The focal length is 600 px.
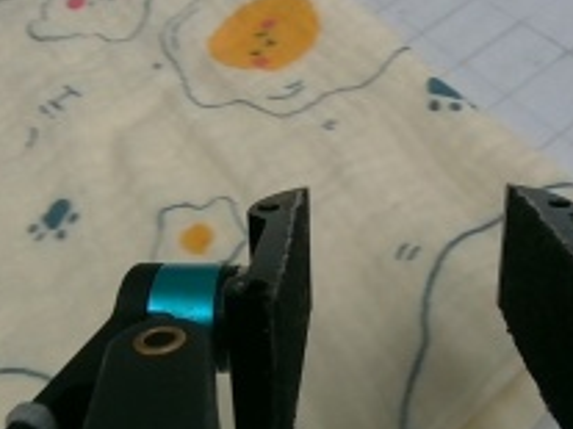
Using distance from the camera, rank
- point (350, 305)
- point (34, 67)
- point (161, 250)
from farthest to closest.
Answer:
point (34, 67), point (161, 250), point (350, 305)

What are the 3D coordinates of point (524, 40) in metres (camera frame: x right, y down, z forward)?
(0.071, -0.052, 0.173)

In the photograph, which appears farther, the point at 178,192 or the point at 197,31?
the point at 197,31

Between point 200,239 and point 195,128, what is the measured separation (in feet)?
0.139

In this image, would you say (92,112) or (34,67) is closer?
(92,112)

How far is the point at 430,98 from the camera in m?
0.162

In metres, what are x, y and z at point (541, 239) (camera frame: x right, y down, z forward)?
(0.036, 0.004, 0.082)

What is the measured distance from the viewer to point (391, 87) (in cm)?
17.1

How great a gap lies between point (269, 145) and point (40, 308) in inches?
3.07

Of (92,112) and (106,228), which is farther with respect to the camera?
(92,112)

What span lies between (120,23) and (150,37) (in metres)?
0.020

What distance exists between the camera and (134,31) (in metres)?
0.232

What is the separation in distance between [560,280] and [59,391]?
62mm

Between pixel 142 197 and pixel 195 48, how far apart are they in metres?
0.062

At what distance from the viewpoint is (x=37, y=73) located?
23.3 centimetres

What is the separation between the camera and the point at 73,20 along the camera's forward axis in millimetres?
248

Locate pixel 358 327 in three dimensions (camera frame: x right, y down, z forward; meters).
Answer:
(0.017, 0.026, 0.139)

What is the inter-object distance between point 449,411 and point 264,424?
66mm

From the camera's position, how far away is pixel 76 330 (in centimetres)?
16.3

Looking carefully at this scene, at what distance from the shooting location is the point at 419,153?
15.9 cm

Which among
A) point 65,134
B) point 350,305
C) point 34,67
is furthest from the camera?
point 34,67

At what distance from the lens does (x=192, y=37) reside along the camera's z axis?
21.8cm

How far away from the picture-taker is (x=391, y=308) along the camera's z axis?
139mm
